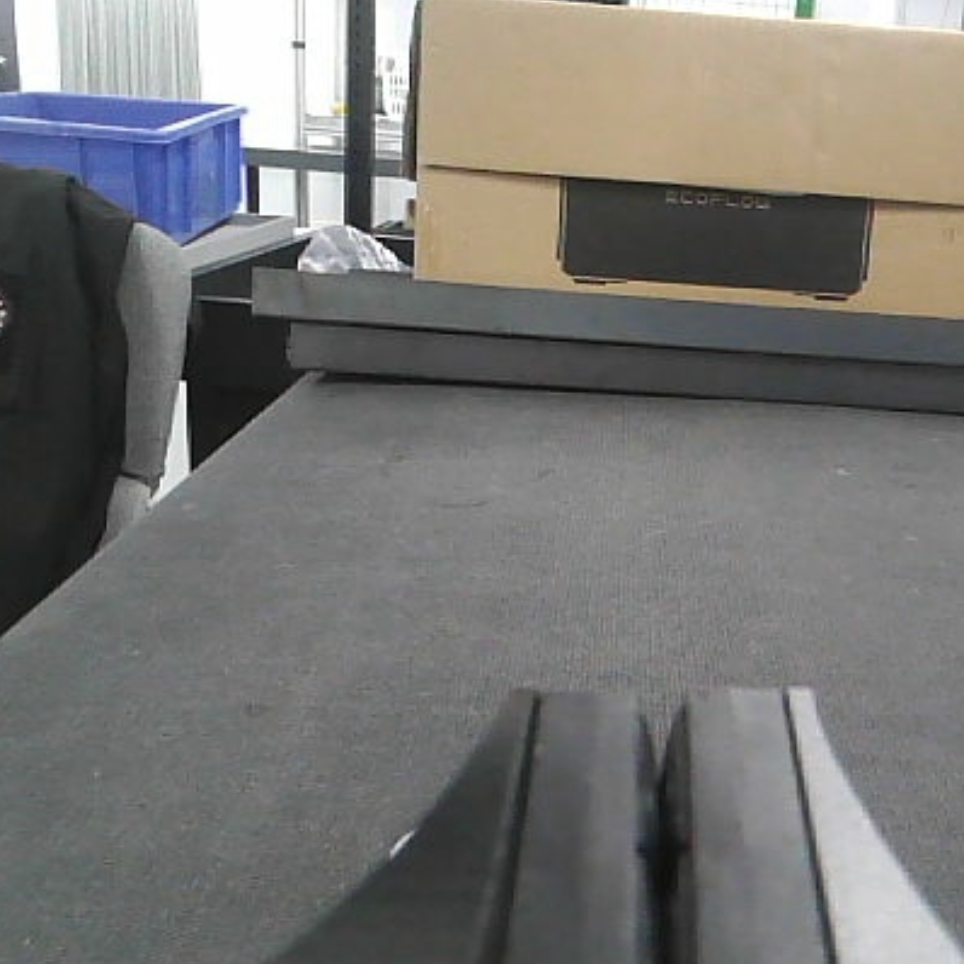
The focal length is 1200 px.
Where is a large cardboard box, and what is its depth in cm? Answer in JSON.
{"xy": [715, 144], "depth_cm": 91.8}
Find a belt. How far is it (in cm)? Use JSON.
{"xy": [861, 531], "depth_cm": 67.7}
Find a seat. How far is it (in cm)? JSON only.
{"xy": [148, 357], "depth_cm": 112.7}
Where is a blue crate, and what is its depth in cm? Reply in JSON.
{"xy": [88, 144], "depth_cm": 152.4}
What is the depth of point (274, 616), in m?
0.534
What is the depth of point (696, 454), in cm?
79.6
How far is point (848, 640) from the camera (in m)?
0.539
